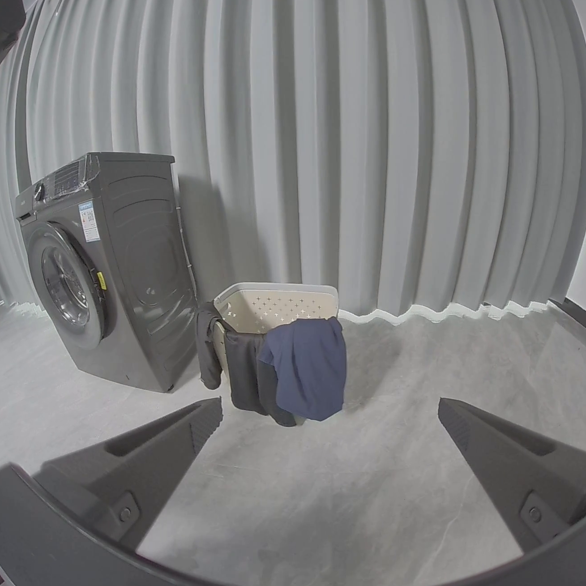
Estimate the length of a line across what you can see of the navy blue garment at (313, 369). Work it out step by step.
Real size ≈ 17.3 cm
Endpoints: (276, 371), (346, 368)
Size in the image = √((346 − 276)² + (371 − 368)²) = 70 px
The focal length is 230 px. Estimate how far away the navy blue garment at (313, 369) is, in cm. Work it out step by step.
Distance = focal length × real size ÷ size in the image = 230 × 17.3 ÷ 70 = 56.8 cm
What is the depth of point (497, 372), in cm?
79.1
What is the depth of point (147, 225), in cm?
66.4
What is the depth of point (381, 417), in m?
0.673
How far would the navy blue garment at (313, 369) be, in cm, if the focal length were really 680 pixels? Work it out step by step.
Distance = focal length × real size ÷ size in the image = 680 × 17.3 ÷ 70 = 168.1 cm
